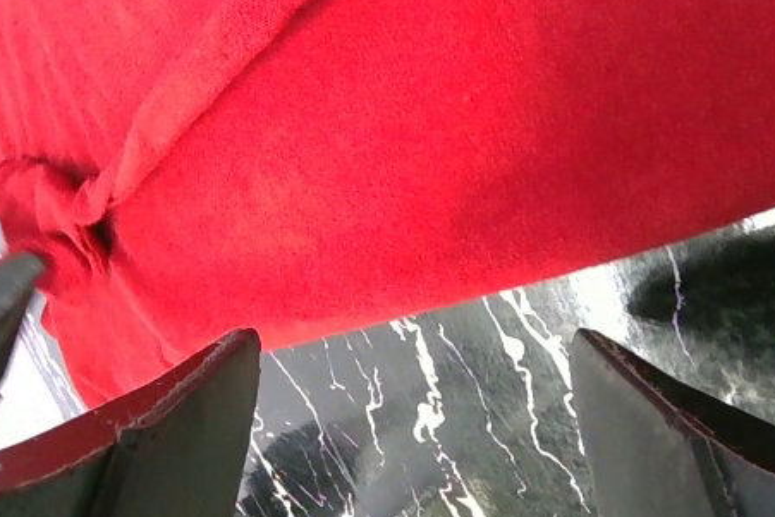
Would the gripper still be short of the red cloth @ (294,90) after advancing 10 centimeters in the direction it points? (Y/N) N
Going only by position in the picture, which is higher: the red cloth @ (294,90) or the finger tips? the red cloth @ (294,90)
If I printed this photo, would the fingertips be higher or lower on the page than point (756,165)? lower
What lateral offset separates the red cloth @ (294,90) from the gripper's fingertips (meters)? 0.034 left
